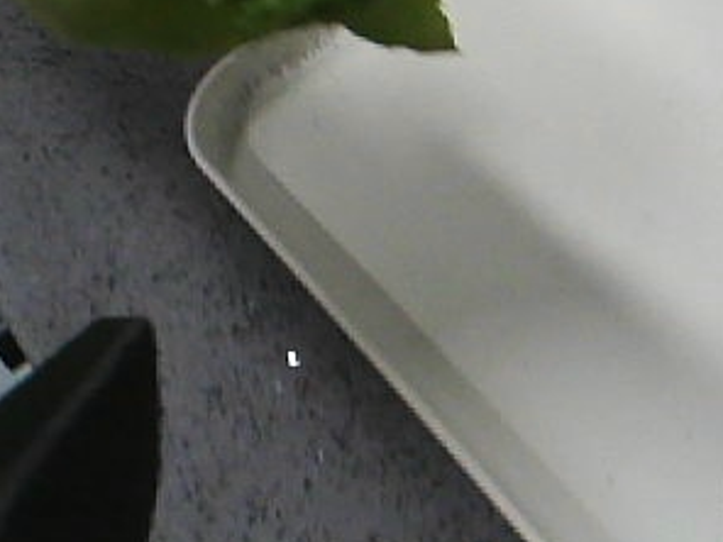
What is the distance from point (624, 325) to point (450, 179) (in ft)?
0.23

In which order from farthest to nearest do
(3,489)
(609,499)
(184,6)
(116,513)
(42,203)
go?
(42,203) > (609,499) > (184,6) > (116,513) > (3,489)

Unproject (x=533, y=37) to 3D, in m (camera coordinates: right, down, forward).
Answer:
(0.056, -0.076, 0.392)

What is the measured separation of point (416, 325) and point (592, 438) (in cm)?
5.7

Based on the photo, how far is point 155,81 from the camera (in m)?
0.41

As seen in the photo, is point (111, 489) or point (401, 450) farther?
point (401, 450)

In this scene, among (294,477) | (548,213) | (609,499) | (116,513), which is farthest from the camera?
(548,213)

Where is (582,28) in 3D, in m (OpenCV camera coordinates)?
(0.073, -0.080, 0.391)

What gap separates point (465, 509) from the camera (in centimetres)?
30.9

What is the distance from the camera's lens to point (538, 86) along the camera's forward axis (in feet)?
1.24

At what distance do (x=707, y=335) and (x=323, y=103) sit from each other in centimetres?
14.3

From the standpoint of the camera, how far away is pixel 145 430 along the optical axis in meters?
0.12

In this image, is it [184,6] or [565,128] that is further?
[565,128]

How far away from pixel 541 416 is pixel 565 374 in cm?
1.3

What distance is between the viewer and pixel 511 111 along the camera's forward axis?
0.37 meters

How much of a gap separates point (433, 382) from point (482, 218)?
5.3cm

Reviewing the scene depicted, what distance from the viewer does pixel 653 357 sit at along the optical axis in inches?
12.53

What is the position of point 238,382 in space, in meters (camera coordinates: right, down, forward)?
(-0.033, 0.030, 0.342)

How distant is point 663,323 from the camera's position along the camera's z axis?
32.3 centimetres

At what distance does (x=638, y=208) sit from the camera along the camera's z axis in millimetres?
345

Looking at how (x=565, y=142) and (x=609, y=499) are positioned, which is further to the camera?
(x=565, y=142)

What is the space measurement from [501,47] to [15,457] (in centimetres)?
31.8

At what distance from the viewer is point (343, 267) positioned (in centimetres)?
35.1
